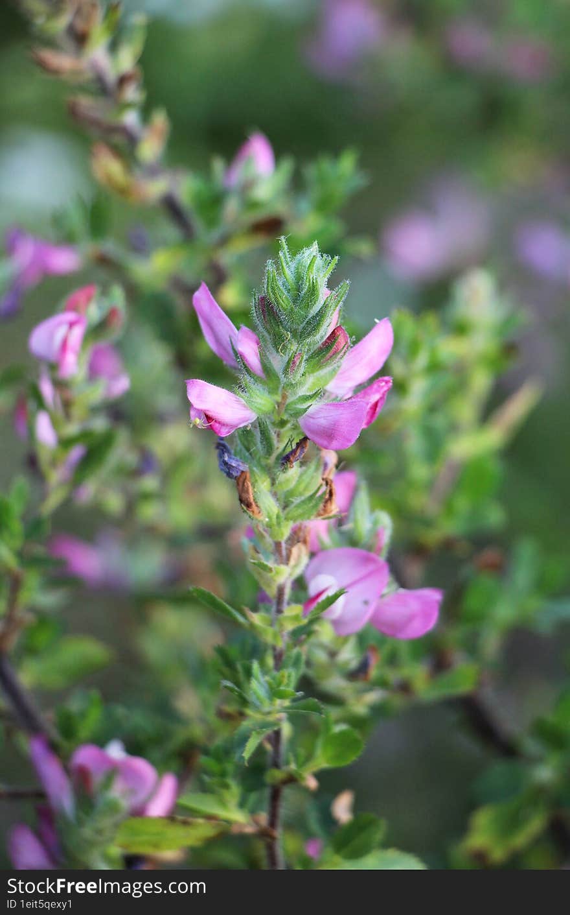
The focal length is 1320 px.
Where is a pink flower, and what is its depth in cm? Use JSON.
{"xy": [367, 594], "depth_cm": 17.0}
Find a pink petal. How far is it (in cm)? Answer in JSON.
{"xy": [51, 776], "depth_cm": 19.1}
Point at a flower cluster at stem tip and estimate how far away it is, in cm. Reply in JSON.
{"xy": [296, 415], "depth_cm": 15.6}
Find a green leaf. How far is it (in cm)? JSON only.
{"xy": [164, 834], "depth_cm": 17.4}
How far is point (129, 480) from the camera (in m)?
0.247
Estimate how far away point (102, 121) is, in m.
0.218
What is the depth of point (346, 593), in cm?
16.9
